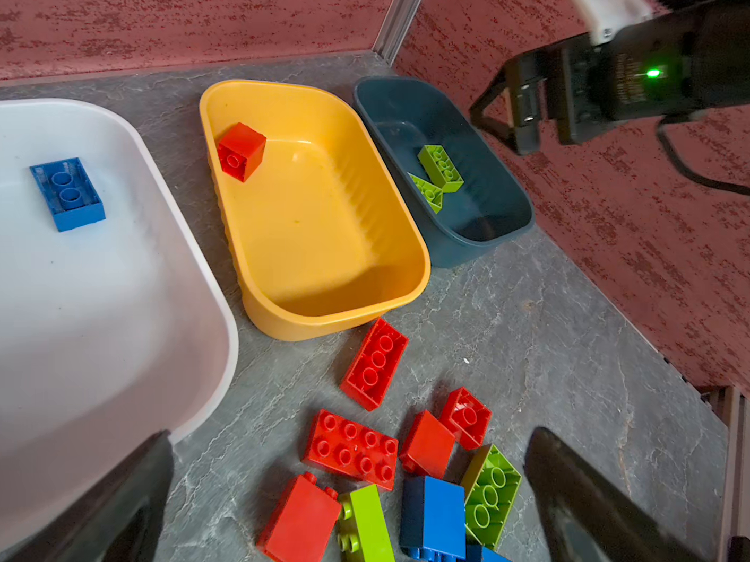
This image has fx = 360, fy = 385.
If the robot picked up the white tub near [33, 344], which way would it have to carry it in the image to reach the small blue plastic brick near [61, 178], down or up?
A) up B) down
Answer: A
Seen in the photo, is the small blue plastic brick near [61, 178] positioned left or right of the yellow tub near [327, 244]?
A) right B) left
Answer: B
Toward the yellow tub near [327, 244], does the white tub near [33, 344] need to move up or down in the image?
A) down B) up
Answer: B
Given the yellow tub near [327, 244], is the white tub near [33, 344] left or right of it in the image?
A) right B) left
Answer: B
